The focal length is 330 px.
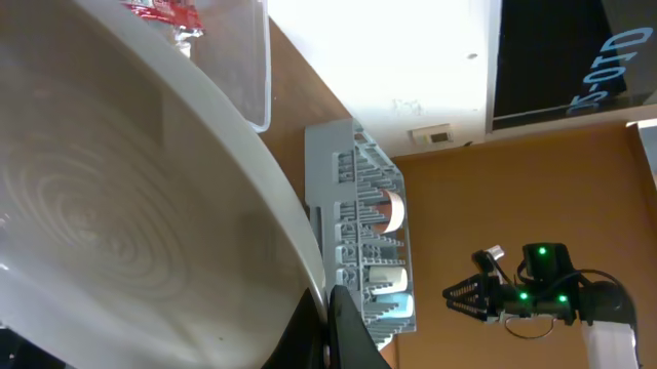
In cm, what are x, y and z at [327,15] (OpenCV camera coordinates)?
(-0.4, -30.7, 59.7)

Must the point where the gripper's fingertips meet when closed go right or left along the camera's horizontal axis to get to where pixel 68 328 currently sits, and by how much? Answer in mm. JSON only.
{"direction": "left", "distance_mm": 117}

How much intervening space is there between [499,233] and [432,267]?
0.795 ft

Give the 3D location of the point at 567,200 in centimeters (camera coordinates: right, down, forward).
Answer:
(73.7, 4.5, 102.7)

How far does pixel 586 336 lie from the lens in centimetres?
54.4

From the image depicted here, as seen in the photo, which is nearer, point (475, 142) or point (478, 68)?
point (478, 68)

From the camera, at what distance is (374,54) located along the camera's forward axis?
27.84 inches

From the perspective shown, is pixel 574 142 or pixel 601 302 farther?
pixel 574 142

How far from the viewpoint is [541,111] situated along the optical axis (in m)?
0.971

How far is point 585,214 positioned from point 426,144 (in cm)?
52.3

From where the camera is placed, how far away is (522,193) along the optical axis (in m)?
1.079

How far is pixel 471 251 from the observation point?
1.102 meters

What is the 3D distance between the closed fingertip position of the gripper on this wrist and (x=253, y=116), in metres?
0.278

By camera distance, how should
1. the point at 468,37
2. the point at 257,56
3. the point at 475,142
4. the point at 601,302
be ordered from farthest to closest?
the point at 475,142, the point at 468,37, the point at 601,302, the point at 257,56

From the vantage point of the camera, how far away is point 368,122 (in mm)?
1008

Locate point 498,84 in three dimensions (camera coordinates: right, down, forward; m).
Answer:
(0.422, -0.255, 0.831)

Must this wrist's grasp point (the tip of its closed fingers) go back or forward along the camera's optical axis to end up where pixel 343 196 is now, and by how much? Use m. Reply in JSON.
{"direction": "forward", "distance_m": 0.502}

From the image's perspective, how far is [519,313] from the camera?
0.586 metres

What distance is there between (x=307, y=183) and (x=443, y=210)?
70.2 centimetres

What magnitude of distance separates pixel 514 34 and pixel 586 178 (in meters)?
0.623

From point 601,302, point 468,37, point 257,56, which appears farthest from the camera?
point 468,37

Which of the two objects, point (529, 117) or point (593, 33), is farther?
point (529, 117)

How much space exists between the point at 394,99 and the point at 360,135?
242 mm

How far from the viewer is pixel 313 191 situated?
2.036 ft

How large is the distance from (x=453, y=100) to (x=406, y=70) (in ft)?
0.698

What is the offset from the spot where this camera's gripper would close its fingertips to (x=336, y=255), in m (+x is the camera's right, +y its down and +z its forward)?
(0.012, 0.087, 0.484)

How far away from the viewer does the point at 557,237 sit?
1017mm
